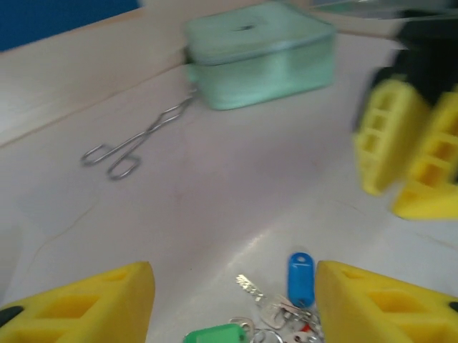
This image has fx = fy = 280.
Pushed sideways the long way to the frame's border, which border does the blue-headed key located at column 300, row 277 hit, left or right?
Left.

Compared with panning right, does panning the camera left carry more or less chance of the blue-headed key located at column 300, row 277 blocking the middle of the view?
Less.

